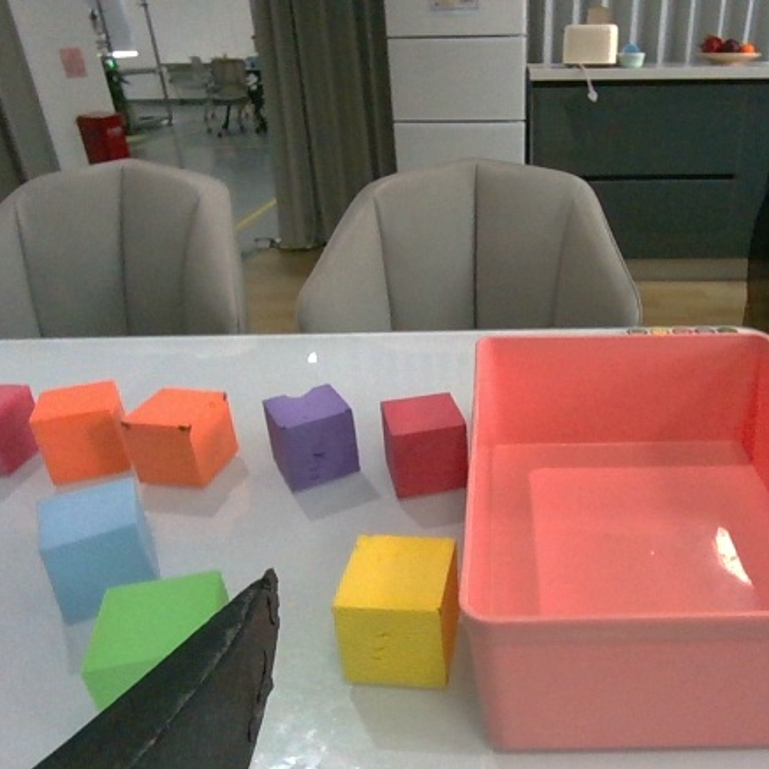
- depth from camera for the blue block at (97, 541)
A rough figure will do.
- 43 cm.
- lateral offset of the blue block at (97, 541) from the gripper fingers? A rough figure will do.
- Probably 25 cm left.
